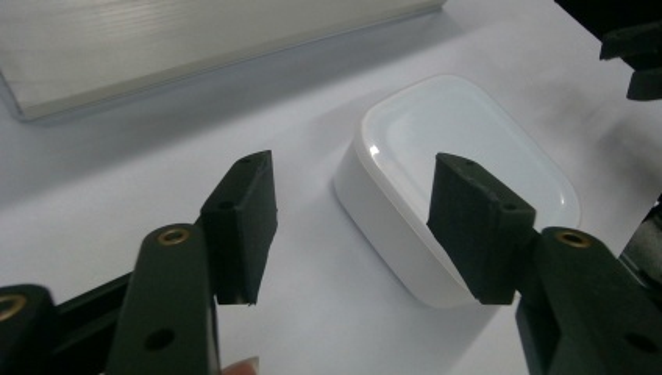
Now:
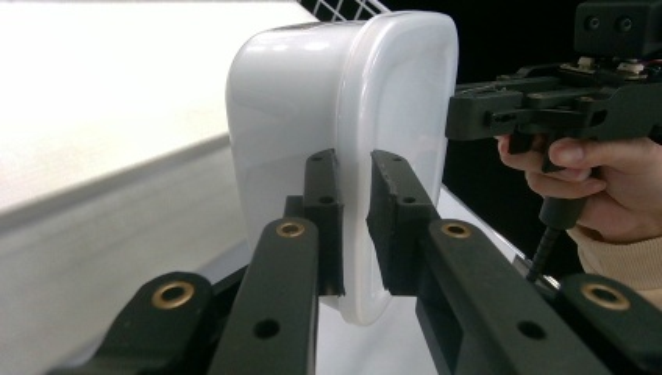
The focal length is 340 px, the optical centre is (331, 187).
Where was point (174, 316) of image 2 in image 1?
on the gripper
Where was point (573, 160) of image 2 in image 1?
out of view
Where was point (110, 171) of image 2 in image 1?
out of view
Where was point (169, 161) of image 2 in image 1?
out of view
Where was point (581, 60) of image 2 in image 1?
moved
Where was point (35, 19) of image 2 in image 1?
out of view
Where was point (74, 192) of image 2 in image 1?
out of view
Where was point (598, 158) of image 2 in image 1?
out of view
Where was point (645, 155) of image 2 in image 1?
out of view
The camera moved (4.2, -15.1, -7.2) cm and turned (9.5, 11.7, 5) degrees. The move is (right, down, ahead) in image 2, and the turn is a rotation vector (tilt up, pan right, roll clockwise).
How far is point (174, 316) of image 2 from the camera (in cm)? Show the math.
Same point in image 1: it moves with the camera, so can't triangulate
Depth ≈ 5.5 cm
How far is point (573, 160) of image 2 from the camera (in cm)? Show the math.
Same point in image 1: out of view, so can't triangulate
Depth ≈ 18.9 cm
